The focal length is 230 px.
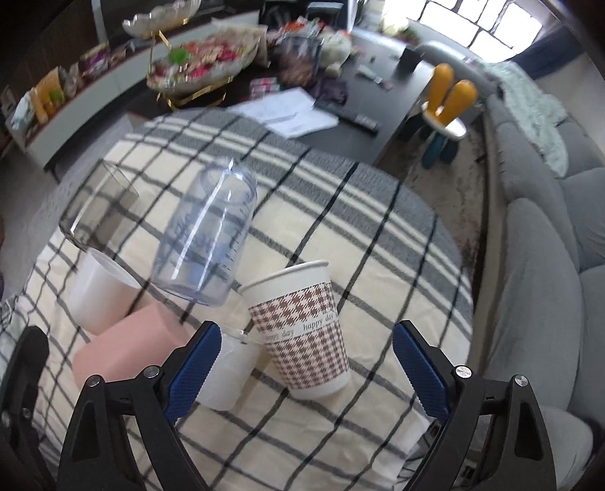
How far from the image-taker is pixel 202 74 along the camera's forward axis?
1.101ft

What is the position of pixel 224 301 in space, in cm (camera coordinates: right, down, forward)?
(-6.4, 3.3, 17.5)

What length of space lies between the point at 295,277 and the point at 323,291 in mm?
24

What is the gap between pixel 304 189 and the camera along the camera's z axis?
0.825 feet

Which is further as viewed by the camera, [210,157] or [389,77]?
[389,77]

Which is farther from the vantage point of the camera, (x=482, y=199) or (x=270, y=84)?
(x=482, y=199)

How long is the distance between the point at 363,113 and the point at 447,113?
1.982ft

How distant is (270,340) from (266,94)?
52.0 centimetres

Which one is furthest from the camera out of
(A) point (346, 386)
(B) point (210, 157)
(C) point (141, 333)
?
(B) point (210, 157)

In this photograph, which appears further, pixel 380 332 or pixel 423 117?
pixel 423 117

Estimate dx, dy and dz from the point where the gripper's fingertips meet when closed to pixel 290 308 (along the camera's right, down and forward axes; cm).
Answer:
(-1.1, -0.6, 1.6)

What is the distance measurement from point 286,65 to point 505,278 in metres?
0.83

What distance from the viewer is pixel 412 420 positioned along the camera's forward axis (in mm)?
180

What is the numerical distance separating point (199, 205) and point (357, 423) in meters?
0.24

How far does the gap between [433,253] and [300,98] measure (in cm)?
44.3

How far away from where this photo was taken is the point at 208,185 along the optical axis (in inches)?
7.13

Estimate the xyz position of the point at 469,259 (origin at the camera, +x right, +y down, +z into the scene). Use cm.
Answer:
(71.2, -0.3, 83.6)

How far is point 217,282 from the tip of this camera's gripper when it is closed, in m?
0.07

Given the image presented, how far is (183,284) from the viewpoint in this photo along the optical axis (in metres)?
0.15

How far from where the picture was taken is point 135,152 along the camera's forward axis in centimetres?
24.9

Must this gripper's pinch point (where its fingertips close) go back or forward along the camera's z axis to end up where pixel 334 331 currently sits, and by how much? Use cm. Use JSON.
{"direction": "forward", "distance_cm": 2.5}

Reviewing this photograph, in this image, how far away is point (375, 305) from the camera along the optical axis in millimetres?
217

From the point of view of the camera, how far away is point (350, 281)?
0.730 feet

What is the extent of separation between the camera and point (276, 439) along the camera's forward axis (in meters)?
0.17

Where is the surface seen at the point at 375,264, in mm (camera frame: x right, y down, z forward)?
(71, 5, 231)

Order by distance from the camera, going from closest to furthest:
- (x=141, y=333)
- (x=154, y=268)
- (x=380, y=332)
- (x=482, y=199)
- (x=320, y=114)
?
(x=141, y=333)
(x=154, y=268)
(x=380, y=332)
(x=320, y=114)
(x=482, y=199)

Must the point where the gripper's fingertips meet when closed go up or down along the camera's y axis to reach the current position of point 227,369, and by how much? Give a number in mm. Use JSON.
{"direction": "down", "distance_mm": 43}
